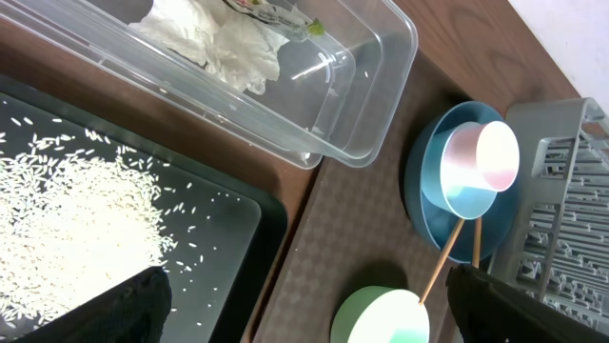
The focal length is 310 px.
Choose one: which is farther from the gripper's fingertips, the pink cup or the blue plate seen at <461, 114>?
A: the blue plate B: the pink cup
A
Judging by the photo, are the gripper fingertips left of the mint-green bowl seen at <382, 315> or right of it?
A: left B: right
A
Which way, up or down in the image, would the mint-green bowl seen at <382, 315> have to slide to end up at the blue plate seen at <461, 114>?
A: up B: down
A
Moving 0.084 m along the pointing direction, do the gripper's fingertips overshoot the mint-green bowl seen at <382, 315>?
A: Yes B: No
B
